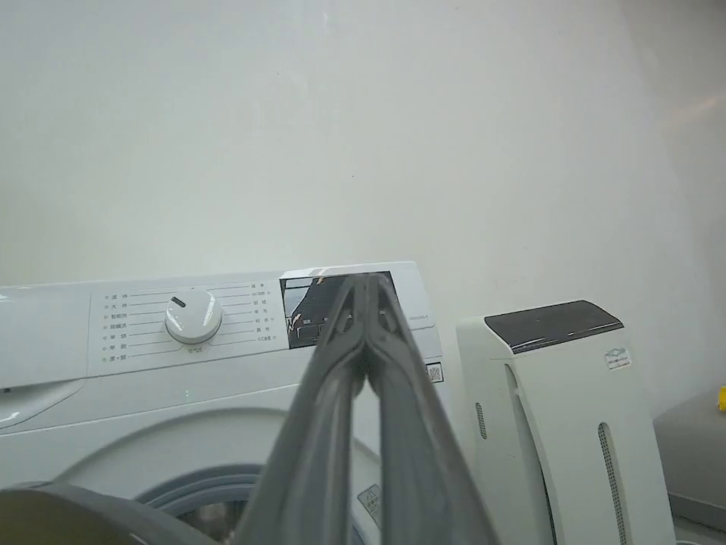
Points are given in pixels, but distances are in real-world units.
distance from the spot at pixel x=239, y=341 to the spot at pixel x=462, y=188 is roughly 89.0 centimetres
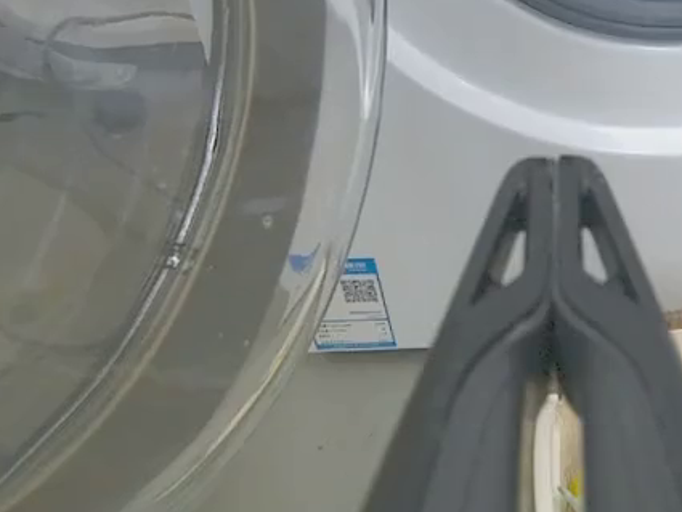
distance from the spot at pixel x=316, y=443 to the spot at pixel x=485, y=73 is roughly 34.9 centimetres
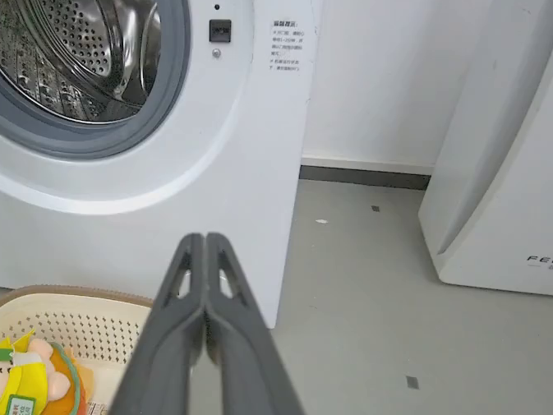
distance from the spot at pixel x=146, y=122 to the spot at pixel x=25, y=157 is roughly 19.9 centimetres
